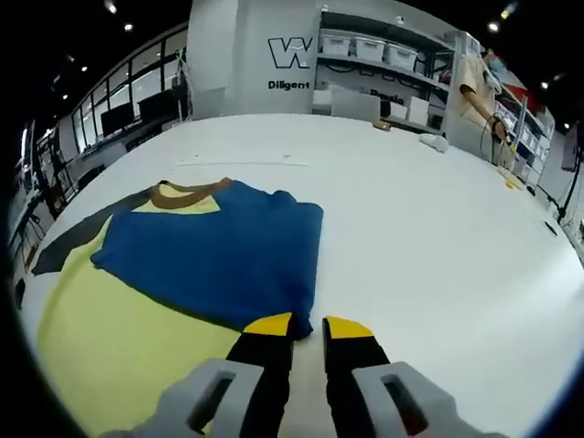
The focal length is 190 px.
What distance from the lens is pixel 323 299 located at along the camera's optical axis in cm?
13.9

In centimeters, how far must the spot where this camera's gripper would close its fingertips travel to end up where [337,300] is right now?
1.9

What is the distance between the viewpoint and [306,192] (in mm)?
253

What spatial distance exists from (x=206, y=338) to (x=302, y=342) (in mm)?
67

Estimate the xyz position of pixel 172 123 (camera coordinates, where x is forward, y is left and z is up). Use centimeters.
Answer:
(167.4, 156.9, 126.2)

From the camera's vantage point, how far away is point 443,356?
0.093m

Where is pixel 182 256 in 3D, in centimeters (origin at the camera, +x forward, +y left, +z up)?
(15.4, 11.1, -2.7)

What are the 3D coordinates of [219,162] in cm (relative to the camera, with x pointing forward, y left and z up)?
(32.8, 15.7, 12.4)

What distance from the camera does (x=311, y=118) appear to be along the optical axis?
697 millimetres

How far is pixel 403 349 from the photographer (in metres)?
0.105

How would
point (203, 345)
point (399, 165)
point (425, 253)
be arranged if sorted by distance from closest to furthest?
point (203, 345)
point (425, 253)
point (399, 165)

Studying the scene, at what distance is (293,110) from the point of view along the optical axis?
6.911ft

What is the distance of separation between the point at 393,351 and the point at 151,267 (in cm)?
21.7

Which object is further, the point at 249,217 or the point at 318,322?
the point at 249,217

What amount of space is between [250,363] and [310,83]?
8.415 feet

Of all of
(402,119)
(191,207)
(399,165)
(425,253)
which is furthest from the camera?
(402,119)

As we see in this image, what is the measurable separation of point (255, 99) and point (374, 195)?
2467mm

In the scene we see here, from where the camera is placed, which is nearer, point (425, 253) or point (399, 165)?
point (425, 253)

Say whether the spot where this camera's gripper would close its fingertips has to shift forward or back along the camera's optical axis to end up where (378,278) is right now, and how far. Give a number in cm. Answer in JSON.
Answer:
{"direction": "forward", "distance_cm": 2.6}

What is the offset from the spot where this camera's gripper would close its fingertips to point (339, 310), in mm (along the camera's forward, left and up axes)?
(4, -17, -6)

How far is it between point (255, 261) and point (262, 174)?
0.175m

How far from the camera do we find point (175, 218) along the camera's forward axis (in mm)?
193

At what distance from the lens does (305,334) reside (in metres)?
0.113

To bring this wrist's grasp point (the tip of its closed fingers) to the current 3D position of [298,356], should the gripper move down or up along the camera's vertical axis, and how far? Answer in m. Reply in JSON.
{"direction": "down", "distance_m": 0.028}

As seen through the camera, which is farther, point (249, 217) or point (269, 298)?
point (249, 217)

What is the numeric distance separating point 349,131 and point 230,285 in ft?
1.907

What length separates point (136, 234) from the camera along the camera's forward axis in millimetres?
166
